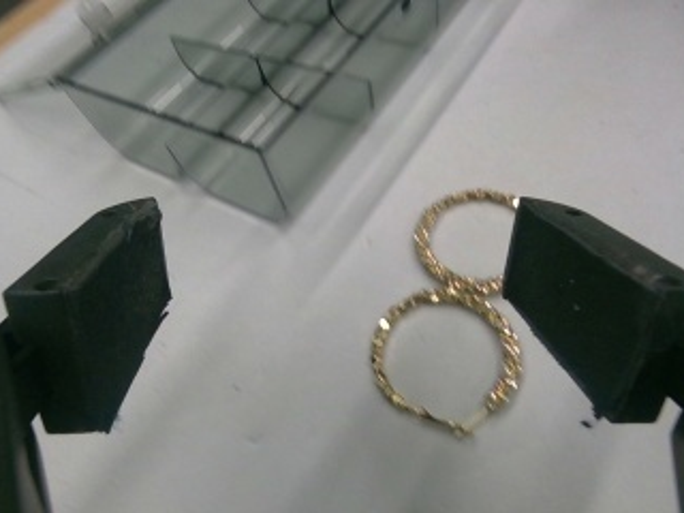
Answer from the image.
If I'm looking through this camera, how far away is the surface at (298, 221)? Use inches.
Roughly 7.2 in.
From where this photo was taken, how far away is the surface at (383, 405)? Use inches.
Roughly 5.5 in.
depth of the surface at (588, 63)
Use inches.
Roughly 8.1 in.
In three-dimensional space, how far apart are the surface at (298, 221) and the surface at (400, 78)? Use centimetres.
Roughly 9.1 cm.
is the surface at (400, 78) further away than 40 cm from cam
No.
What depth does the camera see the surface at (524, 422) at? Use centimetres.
Roughly 13.1 cm.
